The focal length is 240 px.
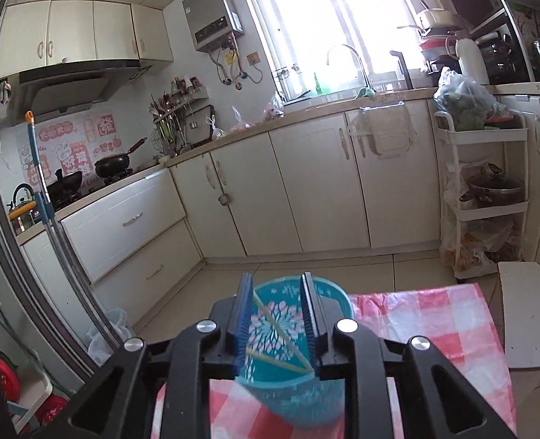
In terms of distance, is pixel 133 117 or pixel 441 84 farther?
pixel 133 117

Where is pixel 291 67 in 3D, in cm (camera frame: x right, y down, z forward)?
(14.0, -106.2, 143.7)

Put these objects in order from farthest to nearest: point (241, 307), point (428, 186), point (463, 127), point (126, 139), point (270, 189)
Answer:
point (126, 139)
point (270, 189)
point (428, 186)
point (463, 127)
point (241, 307)

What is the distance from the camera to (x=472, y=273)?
70.5 cm

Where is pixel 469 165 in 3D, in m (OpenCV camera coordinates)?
(0.811, -0.222, 0.716)

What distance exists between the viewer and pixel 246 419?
238 mm

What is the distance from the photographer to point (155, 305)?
1.263 meters

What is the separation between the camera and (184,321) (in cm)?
115.8

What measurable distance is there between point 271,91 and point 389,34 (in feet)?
3.056

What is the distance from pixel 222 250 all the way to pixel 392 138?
1206mm

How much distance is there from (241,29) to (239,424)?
1962 millimetres

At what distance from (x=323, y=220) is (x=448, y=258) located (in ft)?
2.084

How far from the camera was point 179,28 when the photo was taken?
4.838ft

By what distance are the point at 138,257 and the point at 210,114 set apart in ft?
3.803

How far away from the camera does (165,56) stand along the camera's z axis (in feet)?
5.090

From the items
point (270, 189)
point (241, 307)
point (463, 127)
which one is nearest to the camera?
point (241, 307)

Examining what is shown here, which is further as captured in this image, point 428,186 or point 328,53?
point 328,53

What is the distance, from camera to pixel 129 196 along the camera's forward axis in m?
1.137

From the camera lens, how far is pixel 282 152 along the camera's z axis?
3.667ft

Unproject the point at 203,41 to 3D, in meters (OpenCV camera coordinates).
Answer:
(-0.485, -1.272, 1.335)

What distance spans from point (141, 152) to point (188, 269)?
1112mm

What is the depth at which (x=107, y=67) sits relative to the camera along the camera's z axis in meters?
1.030
